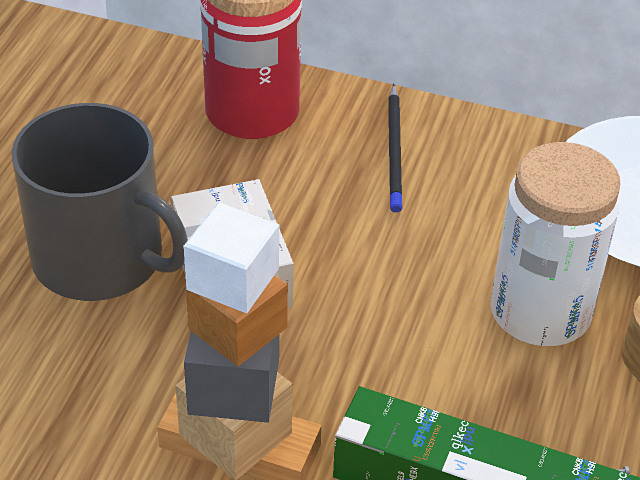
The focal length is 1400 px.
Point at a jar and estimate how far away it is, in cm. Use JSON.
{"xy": [555, 243], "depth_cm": 84.8}
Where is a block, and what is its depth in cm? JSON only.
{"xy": [232, 257], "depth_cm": 71.1}
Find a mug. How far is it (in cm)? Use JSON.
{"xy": [98, 225], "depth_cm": 89.2}
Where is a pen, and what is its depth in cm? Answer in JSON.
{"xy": [395, 151], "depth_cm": 104.1}
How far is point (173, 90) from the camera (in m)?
1.098
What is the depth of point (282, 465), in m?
0.827
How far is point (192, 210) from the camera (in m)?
0.941
